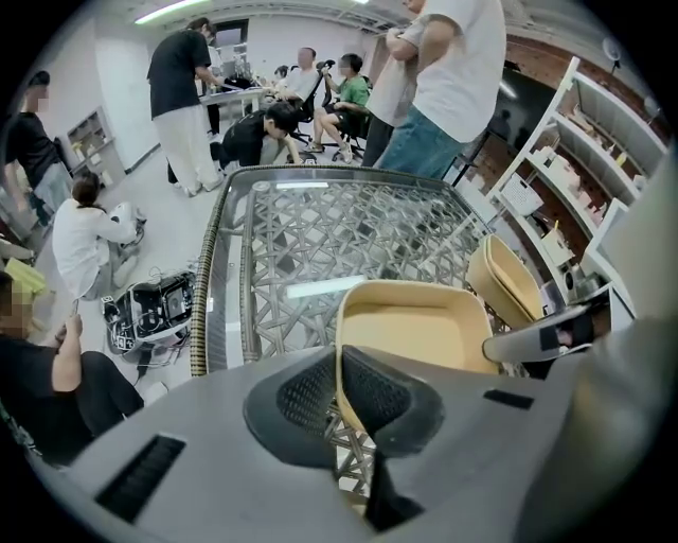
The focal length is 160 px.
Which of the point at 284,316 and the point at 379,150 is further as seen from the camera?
the point at 379,150

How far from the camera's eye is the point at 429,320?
0.15 meters

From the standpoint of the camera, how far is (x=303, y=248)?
0.684 ft

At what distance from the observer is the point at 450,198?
382 millimetres

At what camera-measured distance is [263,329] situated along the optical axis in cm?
15.0

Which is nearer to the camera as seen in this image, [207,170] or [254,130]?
[254,130]

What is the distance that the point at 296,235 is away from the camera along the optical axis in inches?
8.53

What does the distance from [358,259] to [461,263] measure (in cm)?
20.6

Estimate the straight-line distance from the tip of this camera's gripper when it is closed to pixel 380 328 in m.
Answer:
0.05

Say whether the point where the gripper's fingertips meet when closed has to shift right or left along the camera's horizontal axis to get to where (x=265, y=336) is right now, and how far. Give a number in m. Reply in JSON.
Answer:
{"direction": "left", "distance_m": 0.080}

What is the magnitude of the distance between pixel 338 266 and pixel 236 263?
0.422ft

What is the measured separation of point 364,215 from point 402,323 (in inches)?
7.39

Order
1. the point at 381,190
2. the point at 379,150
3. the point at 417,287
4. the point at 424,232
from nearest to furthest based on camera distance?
1. the point at 417,287
2. the point at 424,232
3. the point at 381,190
4. the point at 379,150

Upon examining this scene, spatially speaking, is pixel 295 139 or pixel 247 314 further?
pixel 295 139

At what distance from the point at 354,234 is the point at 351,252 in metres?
0.04

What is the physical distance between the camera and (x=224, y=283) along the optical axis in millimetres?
163

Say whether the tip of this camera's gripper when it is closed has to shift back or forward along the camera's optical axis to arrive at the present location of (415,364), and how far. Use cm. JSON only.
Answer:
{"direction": "back", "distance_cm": 3.7}

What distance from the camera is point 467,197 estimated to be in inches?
64.10

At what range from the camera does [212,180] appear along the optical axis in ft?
3.69

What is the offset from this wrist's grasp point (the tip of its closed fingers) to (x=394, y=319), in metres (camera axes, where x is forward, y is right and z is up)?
(0.039, 0.050, 0.002)

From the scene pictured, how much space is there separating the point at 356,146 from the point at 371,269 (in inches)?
89.39

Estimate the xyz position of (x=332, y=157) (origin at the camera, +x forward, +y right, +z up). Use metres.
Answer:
(1.751, -0.054, 1.380)

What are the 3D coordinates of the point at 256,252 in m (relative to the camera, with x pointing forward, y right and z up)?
(0.192, -0.102, 0.020)

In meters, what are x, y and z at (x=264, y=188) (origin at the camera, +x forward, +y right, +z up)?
(0.254, -0.129, 0.144)

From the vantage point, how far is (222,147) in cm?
84.0

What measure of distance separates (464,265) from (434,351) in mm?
200

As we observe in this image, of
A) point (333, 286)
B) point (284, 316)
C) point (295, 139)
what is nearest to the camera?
point (284, 316)
